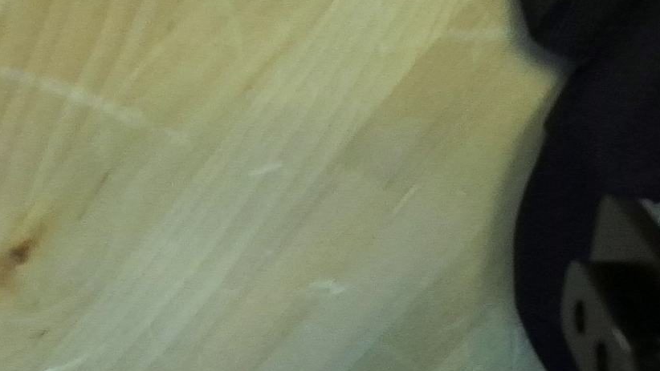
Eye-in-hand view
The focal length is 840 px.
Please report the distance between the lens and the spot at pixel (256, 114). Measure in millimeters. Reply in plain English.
The distance from the camera to the spot at pixel (256, 114) is 204 millimeters.
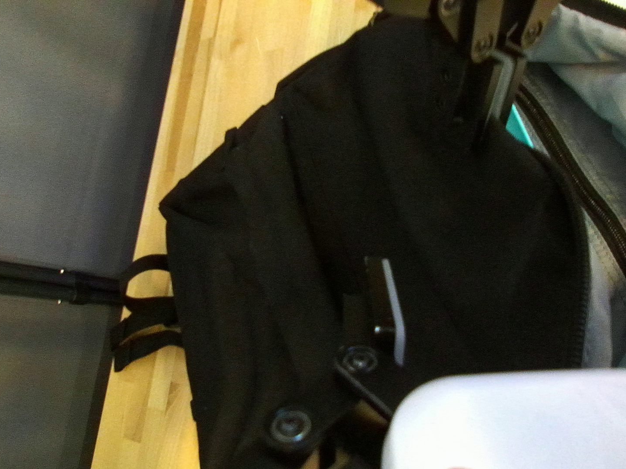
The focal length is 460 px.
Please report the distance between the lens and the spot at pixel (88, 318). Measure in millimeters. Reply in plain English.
The distance from the camera to the spot at pixel (88, 318) is 671 millimeters.
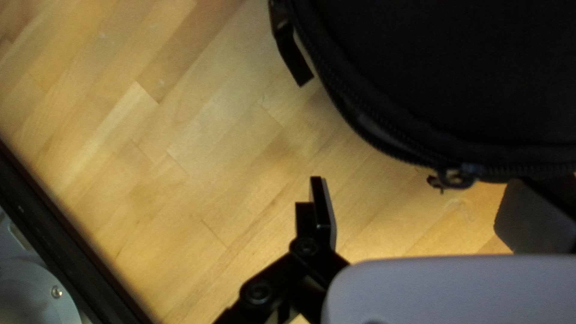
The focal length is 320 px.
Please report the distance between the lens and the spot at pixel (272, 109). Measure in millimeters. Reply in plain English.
The distance from the camera to the spot at pixel (272, 109) is 222 millimeters.
